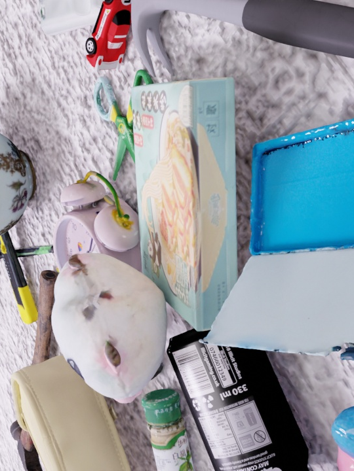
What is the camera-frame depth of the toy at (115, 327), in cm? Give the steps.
Edges: (108, 256), (108, 398)
Physical span parallel to the image plane ~ 13.3 cm
Apparent span = 398 - 256 = 142 px
Focal length ~ 600 px
Depth = focal length * physical span / apparent span = 600 * 13.3 / 142 = 56.2 cm
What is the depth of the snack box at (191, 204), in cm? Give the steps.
Edges: (192, 80), (197, 330)
Physical span parallel to the image plane ~ 21.6 cm
Apparent span = sqrt((197 - 192)**2 + (330 - 80)**2) = 250 px
Depth = focal length * physical span / apparent span = 600 * 21.6 / 250 = 51.8 cm
